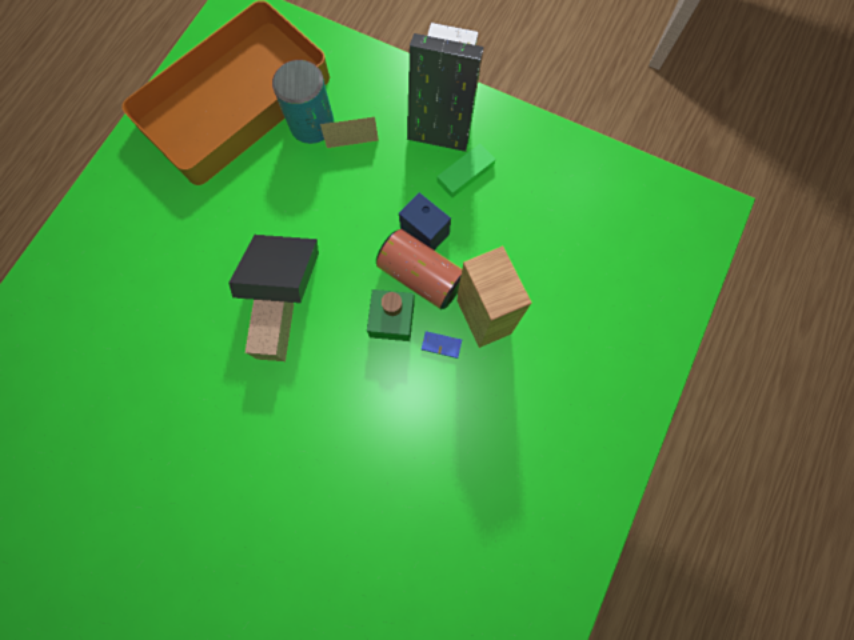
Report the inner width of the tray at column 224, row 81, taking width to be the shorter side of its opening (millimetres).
162 mm
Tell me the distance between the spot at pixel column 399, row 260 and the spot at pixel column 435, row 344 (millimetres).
133 mm
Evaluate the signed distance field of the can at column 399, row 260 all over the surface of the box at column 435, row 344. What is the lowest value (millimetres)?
36 mm
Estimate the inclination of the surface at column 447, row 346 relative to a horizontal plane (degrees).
0 deg
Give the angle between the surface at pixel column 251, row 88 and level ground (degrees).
0 deg
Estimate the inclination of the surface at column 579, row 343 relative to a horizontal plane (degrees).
0 deg
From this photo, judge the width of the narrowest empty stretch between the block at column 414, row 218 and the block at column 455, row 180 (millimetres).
49 mm
